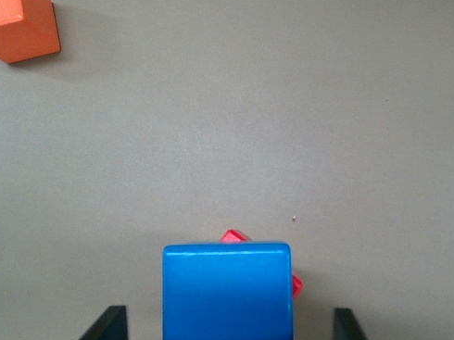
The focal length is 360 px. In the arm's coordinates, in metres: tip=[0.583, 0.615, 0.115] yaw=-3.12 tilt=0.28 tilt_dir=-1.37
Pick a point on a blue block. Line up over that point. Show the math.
Blue block: at (226, 308)
Where the gripper would land: (234, 318)
Error right in the image ≈ 0.001 m
Error up in the image ≈ 0.010 m
Image right, in the arm's axes = (cos(yaw), sin(yaw)) = (cos(-3.12), sin(-3.12)) = (-1.000, -0.022)
Image up, in the arm's axes = (-sin(yaw), cos(yaw)) = (0.022, -1.000)
Move = error right × image right + error up × image up = 0.001 × (-1.000, -0.022) + 0.010 × (0.022, -1.000) = (-0.001, -0.010) m
Goal = tip + move = (0.583, 0.615) + (-0.001, -0.010) = (0.582, 0.605) m
Length of the move = √((-0.001)² + (-0.010)²) = 0.010 m
Already lined up (within 0.02 m)? 0.010 < 0.02, so yes
